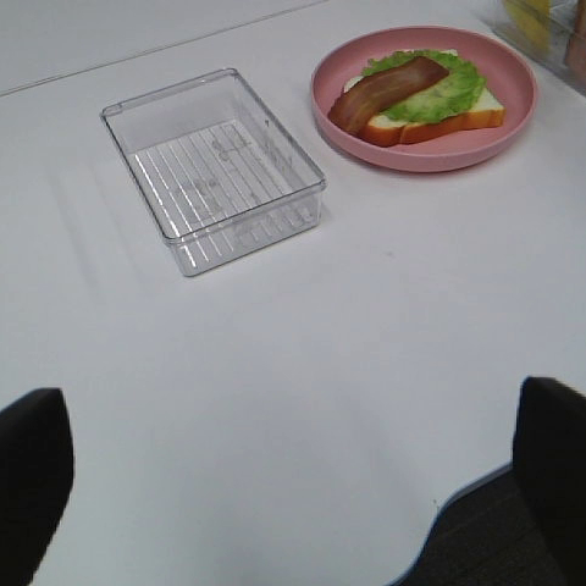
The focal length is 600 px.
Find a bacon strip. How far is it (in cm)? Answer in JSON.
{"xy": [385, 88], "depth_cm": 55.8}
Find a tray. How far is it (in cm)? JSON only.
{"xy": [227, 183], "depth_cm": 54.0}
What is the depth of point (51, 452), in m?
0.111
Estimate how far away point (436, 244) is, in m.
0.479
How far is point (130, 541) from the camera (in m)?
0.345
